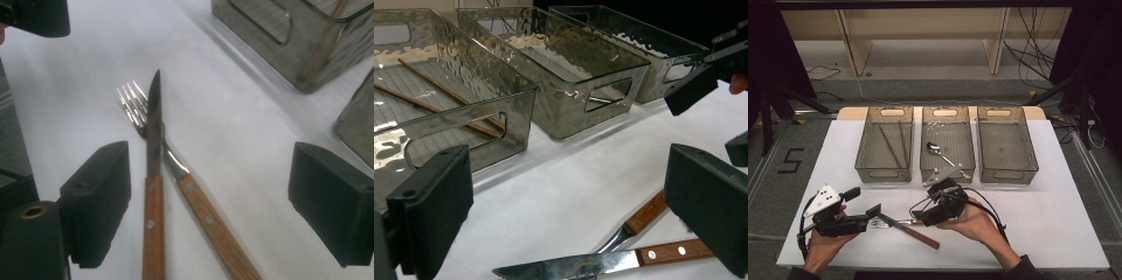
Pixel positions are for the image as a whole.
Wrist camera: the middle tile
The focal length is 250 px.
(1) the fork handle at 647,211 vs the spot at 731,97, which is further away
Answer in a sentence.
Solution: In terms of distance to the camera, between the fork handle at 647,211 and the spot at 731,97 the larger belongs to the spot at 731,97.
(2) distance from camera to the spot at 722,147? (in millimetres) Answer in a sentence.
Solution: Looking through the camera, the spot at 722,147 is about 351 mm away.
(3) How far from the camera would you say the spot at 412,239 is? (in millimetres) Answer in a sentence.
Solution: The z-distance from the camera to the spot at 412,239 is 61 mm.
(4) what depth is the knife at 565,266 at
(in millimetres) Answer in a sentence.
Solution: The distance between the lens and the knife at 565,266 is 177 mm.
(5) What depth does the camera see the spot at 458,125 at? (in millimetres) Answer in a sentence.
Solution: Along the camera's viewing axis, the spot at 458,125 is 191 mm out.
(6) Can you measure the knife at 565,266 to the spot at 731,97? (in millimetres) Answer in a sentence.
Solution: The distance of the knife at 565,266 from the spot at 731,97 is about 479 mm.
